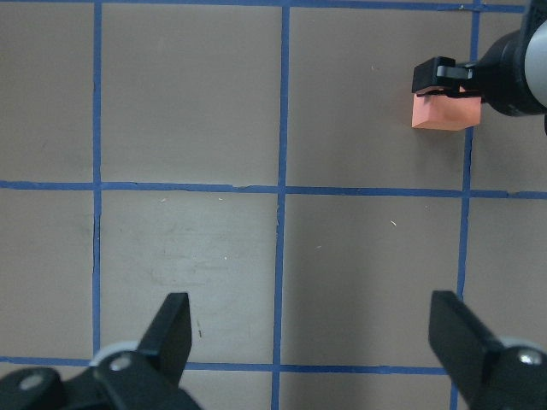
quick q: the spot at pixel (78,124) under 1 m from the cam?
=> yes
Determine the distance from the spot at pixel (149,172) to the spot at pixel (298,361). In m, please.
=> about 0.318 m
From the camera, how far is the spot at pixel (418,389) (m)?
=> about 0.535 m
